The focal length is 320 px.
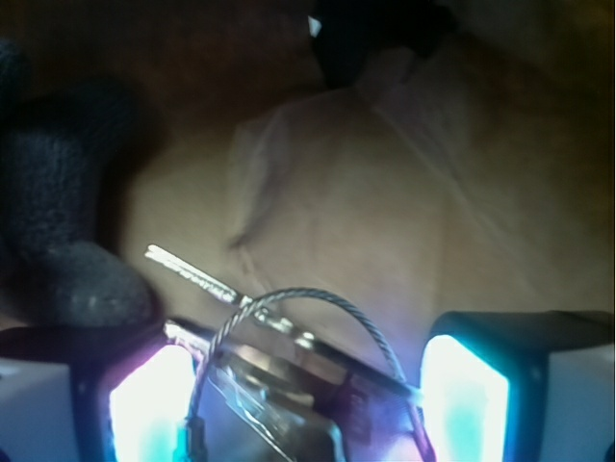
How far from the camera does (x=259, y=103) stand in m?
0.086

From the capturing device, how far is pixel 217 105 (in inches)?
3.34

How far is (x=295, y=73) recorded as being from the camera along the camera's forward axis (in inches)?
3.37
